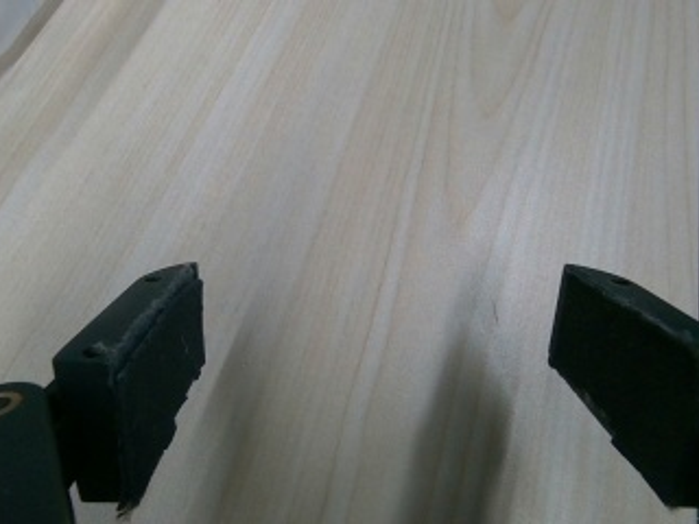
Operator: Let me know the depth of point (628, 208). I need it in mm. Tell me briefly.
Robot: 142 mm, roughly.
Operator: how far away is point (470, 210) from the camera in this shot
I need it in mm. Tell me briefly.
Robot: 138 mm or so.
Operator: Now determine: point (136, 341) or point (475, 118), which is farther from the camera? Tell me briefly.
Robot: That's point (475, 118).
